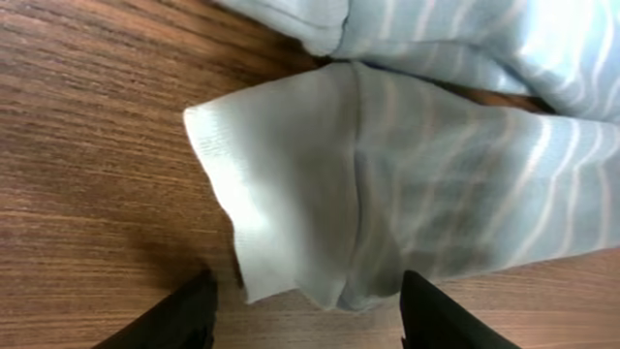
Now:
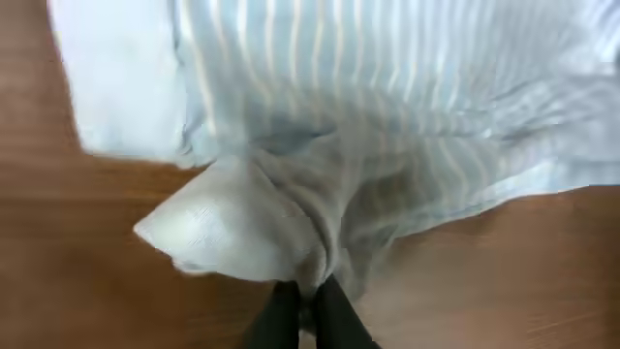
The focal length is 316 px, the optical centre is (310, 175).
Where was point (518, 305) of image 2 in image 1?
[599, 316]
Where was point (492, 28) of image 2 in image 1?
out of view
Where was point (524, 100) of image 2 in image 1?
out of view
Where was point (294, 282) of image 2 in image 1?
on the gripper
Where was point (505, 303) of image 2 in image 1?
[588, 311]
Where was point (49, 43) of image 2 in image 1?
out of view
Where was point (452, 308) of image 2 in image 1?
[540, 305]
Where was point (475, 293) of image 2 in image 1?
[568, 294]
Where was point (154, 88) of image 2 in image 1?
out of view
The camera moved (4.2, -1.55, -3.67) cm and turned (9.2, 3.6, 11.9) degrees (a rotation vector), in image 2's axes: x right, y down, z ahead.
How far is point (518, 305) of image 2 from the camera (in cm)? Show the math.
In image 1: (599, 316)
Lens distortion: small
With the camera's turn undone = (599, 316) rotated by (-9.2, -3.6, -11.9) degrees = (611, 307)
Parallax in x = 611 - 518 = 93 px
Pixels from centre = 611 - 310 = 301 px
Depth = (focal length × move right - pixels from centre × move ahead) / parallax = (316 × 4.2 - 301 × (-3.67)) / 93 = (1327.2 - (-1104.67)) / 93 = 2431.87 / 93 = 26.1 cm
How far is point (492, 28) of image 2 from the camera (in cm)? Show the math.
In image 1: out of view, so can't triangulate
Depth ≈ 16.3 cm
